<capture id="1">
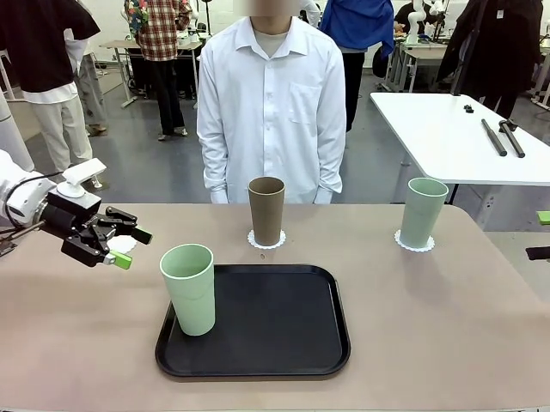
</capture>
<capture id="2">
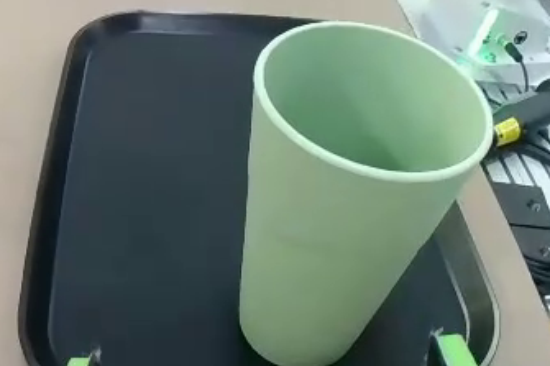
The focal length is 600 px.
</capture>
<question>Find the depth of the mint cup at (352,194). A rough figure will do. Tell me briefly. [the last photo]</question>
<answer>19 cm, roughly.</answer>
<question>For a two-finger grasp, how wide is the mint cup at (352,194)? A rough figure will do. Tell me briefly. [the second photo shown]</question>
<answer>Probably around 8 cm.</answer>
